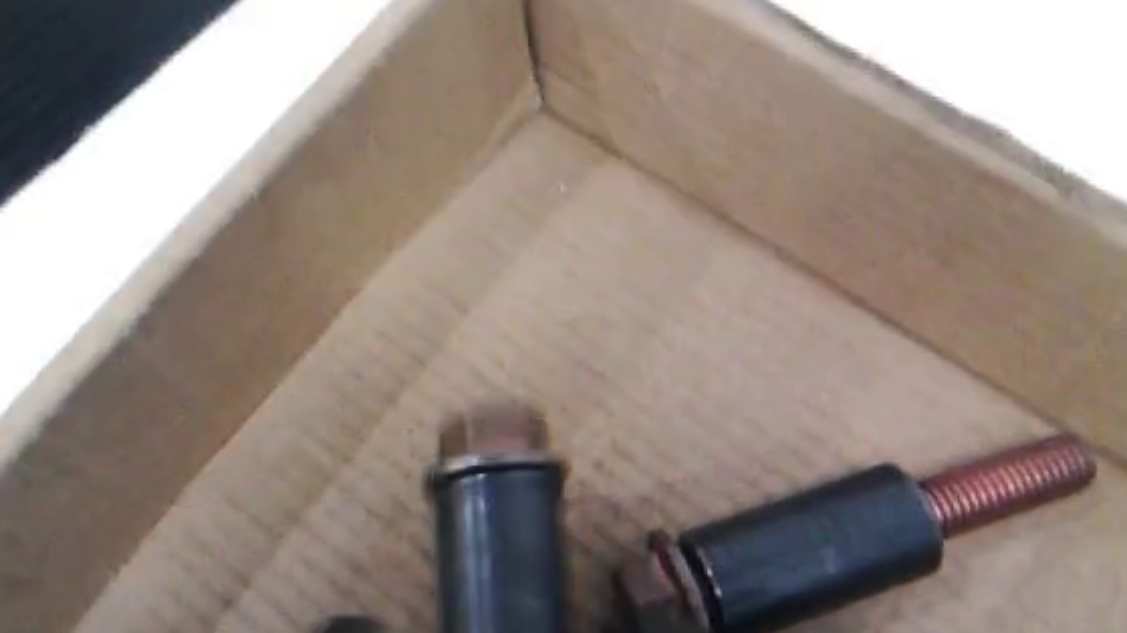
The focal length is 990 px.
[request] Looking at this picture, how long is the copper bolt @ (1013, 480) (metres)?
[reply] 0.028 m.
